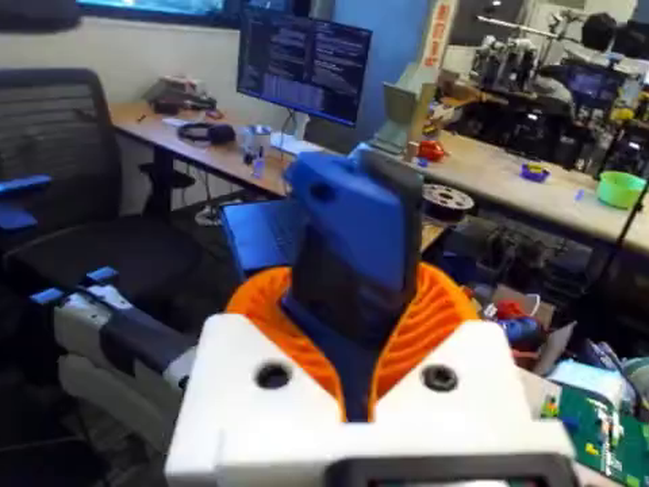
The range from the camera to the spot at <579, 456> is 0.71 m.
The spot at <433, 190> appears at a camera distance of 1.78 m.
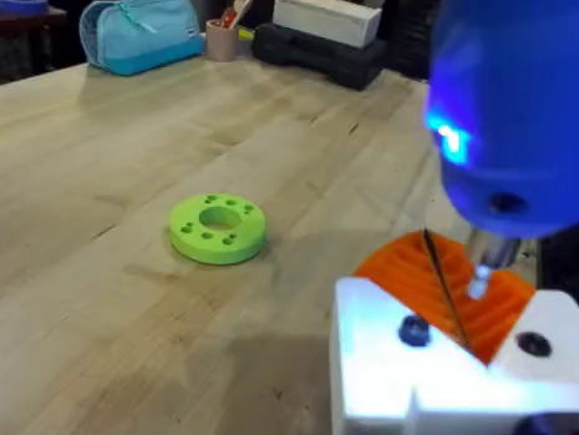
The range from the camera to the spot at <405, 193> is 0.55 m.
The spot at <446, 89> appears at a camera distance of 0.10 m.
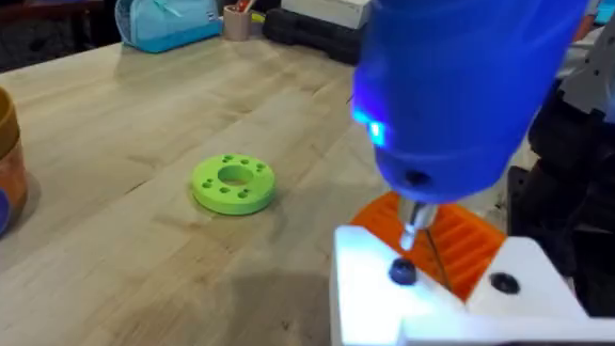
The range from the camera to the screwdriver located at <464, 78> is 0.10 m.
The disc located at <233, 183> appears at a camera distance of 0.44 m.
